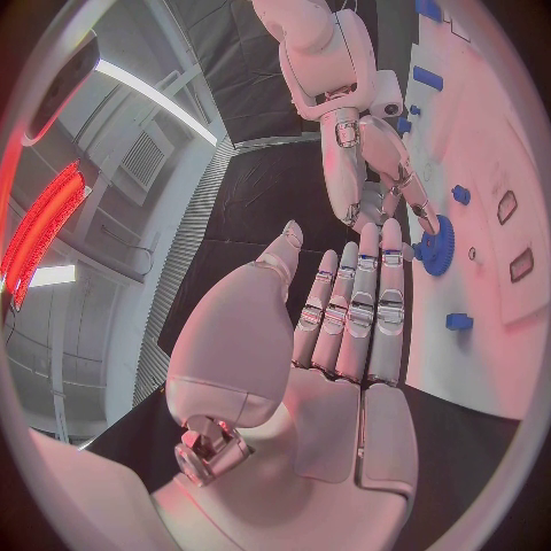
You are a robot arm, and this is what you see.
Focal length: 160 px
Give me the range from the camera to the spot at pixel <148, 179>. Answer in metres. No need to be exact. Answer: 1.40m.
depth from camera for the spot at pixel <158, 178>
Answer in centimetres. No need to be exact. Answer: 159cm.
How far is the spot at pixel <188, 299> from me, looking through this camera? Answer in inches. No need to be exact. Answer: 36in.
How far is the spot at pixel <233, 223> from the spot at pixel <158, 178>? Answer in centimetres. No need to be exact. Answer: 166cm.
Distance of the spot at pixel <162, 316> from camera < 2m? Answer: Yep.
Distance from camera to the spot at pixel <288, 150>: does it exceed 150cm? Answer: Nope.
